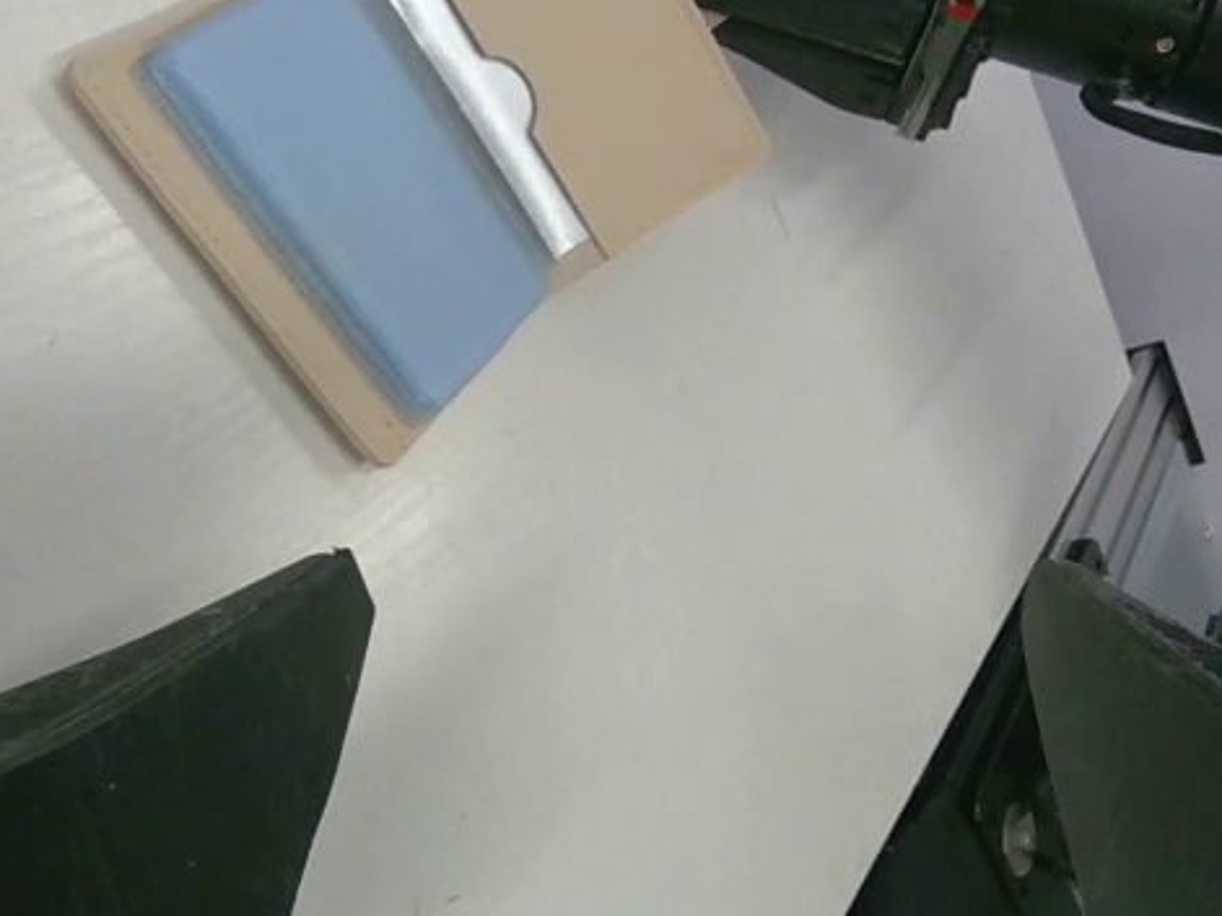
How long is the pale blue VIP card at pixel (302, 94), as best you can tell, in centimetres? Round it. 10 centimetres
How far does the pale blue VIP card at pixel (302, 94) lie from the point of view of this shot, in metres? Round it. 0.25 metres
